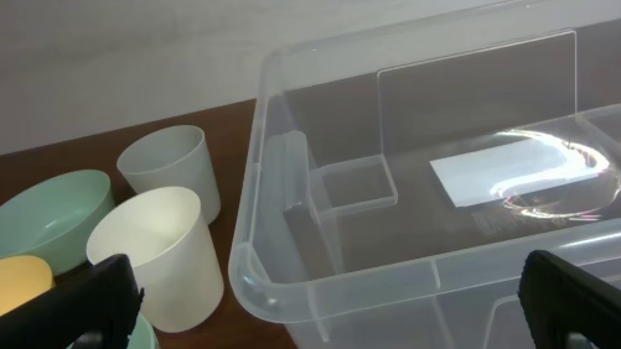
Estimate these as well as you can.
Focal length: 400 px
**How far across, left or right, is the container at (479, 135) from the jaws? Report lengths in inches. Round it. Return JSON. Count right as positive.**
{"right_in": 6}

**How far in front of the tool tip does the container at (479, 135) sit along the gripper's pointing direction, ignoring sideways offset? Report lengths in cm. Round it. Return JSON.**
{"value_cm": 29}

